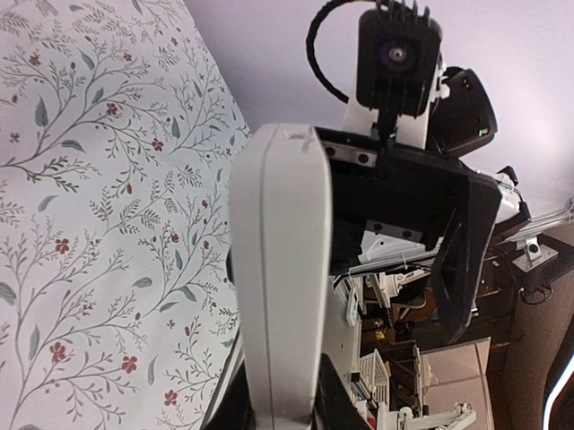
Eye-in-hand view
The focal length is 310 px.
Can you tell how much farther the camera is from the spot at pixel 522,355 than from the spot at pixel 481,129? (in cm)
301.6 cm
In the actual world, the spot at pixel 40,90 is how far from the spot at pixel 164,310? (in cm)
25.6 cm
Distance of the spot at pixel 40,90 from the lens? (in cm)
20.9 cm
distance camera the spot at pixel 164,310
(in cm)
29.6 cm
How far away from the viewer does the spot at pixel 153,291 sit? (in cm)
29.0 cm
Need depth of the spot at pixel 454,373 from the camera. (in cm)
284.2 cm
Is the spot at pixel 223,329 less than 80 cm out from the lens?
yes
Length of the straight line joining the spot at pixel 223,329 and the spot at pixel 153,291? (in cm)
12.2 cm
